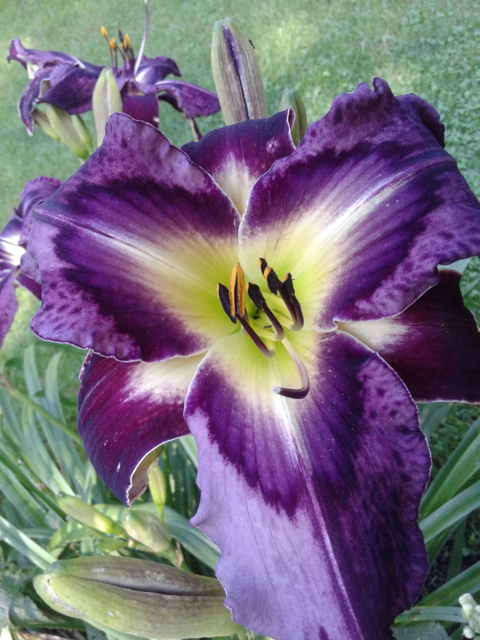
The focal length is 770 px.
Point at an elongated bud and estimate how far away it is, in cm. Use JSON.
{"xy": [137, 574], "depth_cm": 22.7}
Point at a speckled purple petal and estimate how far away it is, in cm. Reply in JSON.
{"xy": [133, 251], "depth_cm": 21.5}
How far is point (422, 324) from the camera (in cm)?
22.3
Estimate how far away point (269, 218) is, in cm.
21.9
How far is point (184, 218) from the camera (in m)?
0.218
